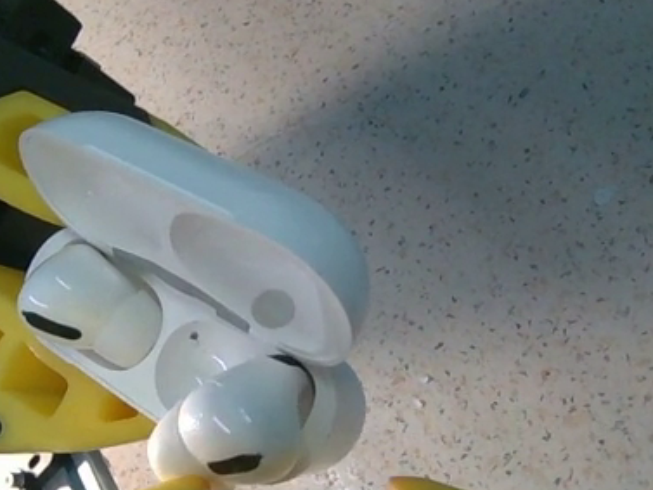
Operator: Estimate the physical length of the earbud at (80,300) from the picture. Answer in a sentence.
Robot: My estimate is 21 millimetres.
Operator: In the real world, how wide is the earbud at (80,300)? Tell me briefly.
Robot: Something like 14 millimetres.
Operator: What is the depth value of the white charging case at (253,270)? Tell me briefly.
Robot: Estimated at 86 millimetres.
